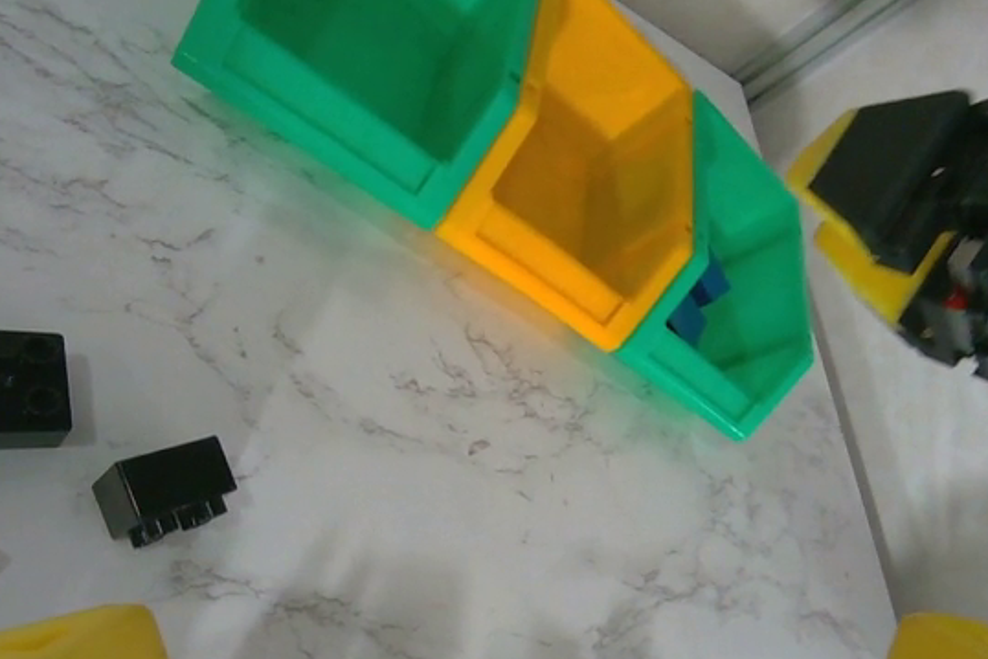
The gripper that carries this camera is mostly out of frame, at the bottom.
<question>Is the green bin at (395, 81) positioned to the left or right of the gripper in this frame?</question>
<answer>Left.</answer>
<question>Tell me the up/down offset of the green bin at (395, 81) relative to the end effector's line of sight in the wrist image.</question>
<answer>Up by 43 millimetres.</answer>
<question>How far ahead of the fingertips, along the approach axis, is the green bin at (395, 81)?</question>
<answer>Roughly 348 millimetres.</answer>
